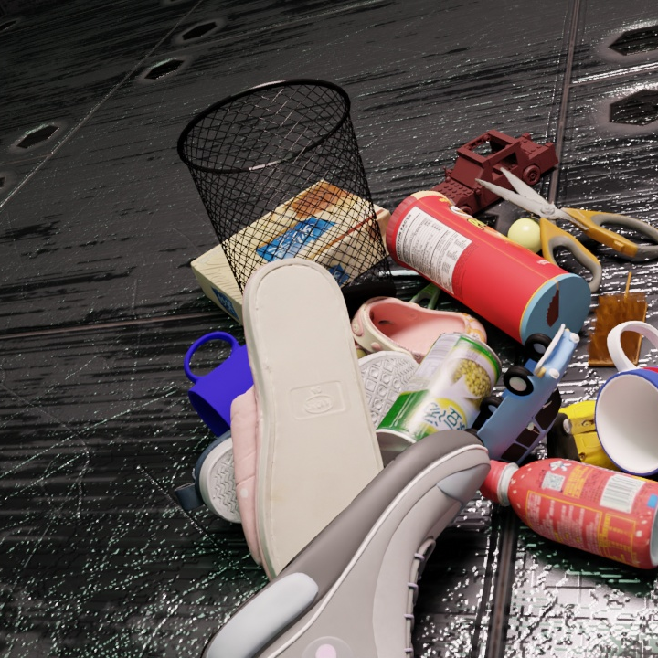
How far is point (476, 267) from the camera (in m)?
0.777
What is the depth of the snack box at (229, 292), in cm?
99.9
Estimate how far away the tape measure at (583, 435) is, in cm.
66.2
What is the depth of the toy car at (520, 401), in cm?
64.7
